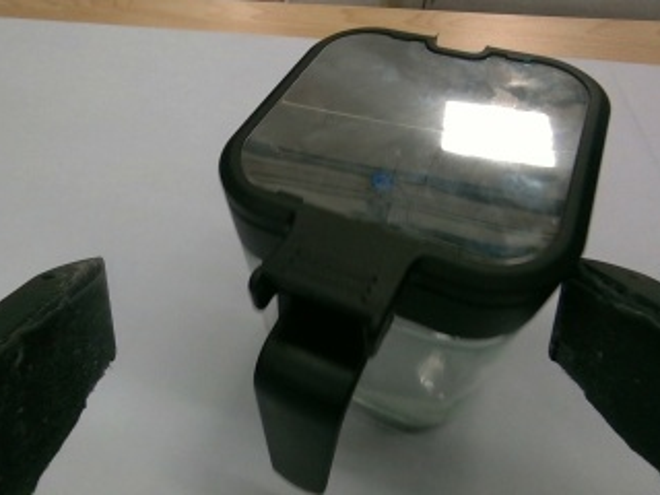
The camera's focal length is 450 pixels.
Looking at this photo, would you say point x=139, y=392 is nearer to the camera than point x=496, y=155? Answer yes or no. No.
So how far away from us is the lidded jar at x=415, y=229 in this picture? Approximately 85 mm.
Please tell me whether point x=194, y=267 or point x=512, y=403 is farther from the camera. Point x=194, y=267.
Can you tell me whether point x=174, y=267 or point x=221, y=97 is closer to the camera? Point x=174, y=267.
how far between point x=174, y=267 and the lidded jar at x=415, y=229 Approximately 129 mm.
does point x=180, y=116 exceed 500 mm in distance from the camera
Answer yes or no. No.
